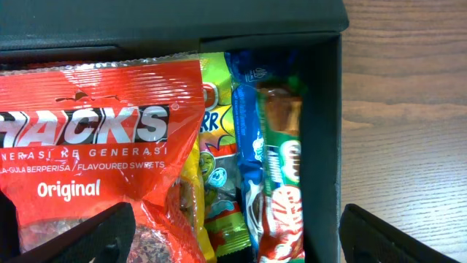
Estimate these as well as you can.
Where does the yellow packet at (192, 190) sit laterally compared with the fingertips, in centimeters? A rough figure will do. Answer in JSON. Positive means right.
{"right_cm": -3}
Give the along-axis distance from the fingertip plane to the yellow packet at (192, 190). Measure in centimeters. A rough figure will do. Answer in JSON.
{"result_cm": 6}
